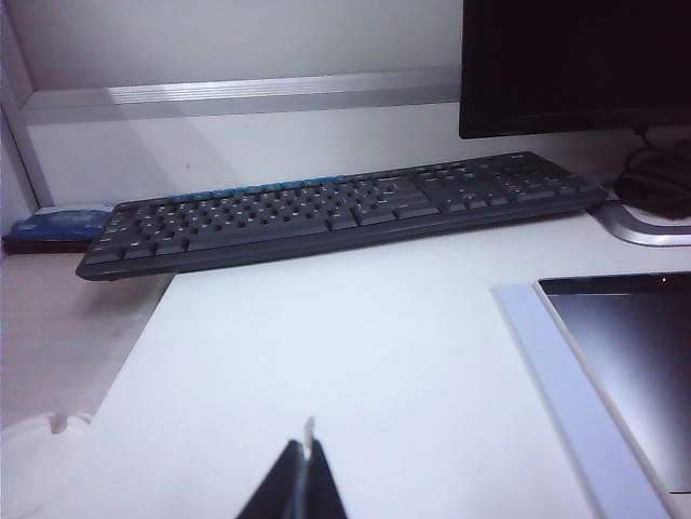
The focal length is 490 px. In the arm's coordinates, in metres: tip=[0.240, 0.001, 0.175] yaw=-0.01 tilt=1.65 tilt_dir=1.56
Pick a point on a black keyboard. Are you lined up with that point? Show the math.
Black keyboard: pixel (346, 211)
Spot straight below the gripper: below the image
Error right in the image ≈ -0.004 m
Error up in the image ≈ 0.318 m
Image right, in the arm's axes = (cos(yaw), sin(yaw)) = (cos(-0.01), sin(-0.01)) = (1.000, -0.010)
Image up, in the arm's axes = (-sin(yaw), cos(yaw)) = (0.010, 1.000)
Move = error right * image right + error up * image up = -0.004 * (1.000, -0.010) + 0.318 * (0.010, 1.000) = (-0.001, 0.318) m
New position = tip + move = (0.240, 0.001) + (-0.001, 0.318) = (0.239, 0.319) m
Length of the move = sqrt((-0.001)^2 + 0.318^2) = 0.318 m
Lined up (within 0.02 m)? 0.318 >= 0.02, so no
